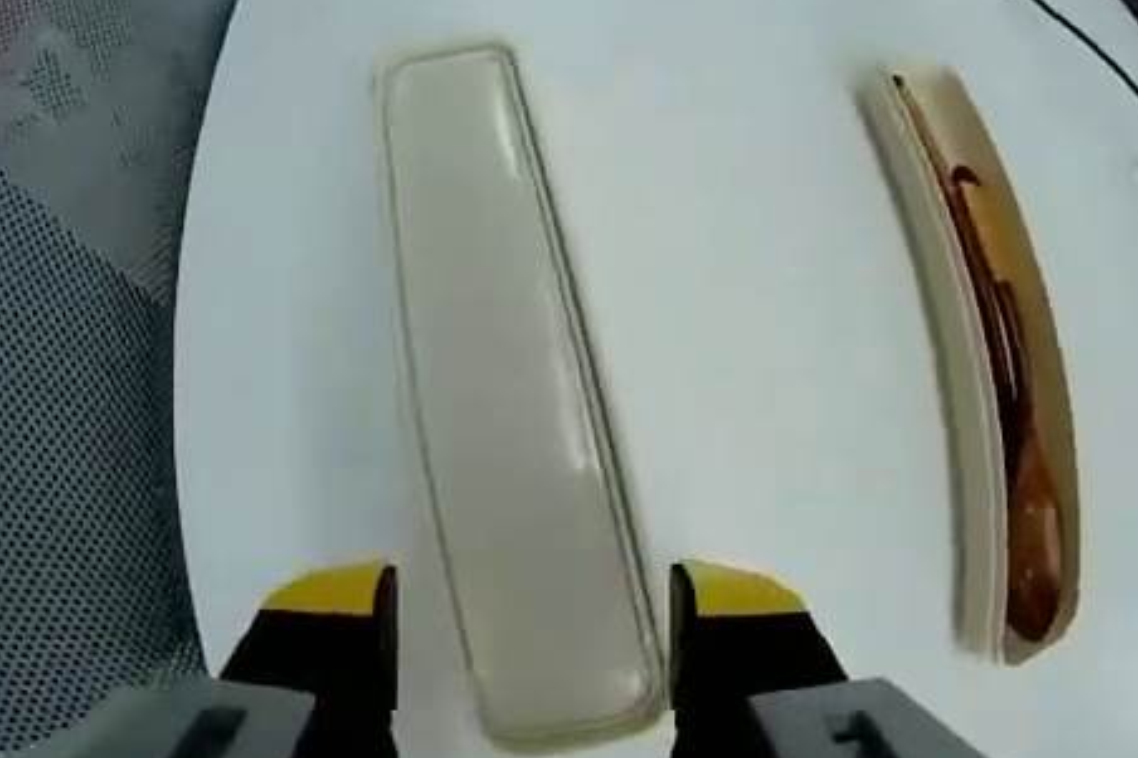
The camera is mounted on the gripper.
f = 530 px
Input: What's the z-distance of the white table @ [746, 172] from the camera (cm)? Reply in plain English.
Output: Roughly 16.9 centimetres.
Input: Could you tell me the width of the long cream lid @ [514, 386] (cm)? Reply in plain English.
Output: Maybe 5.3 centimetres.
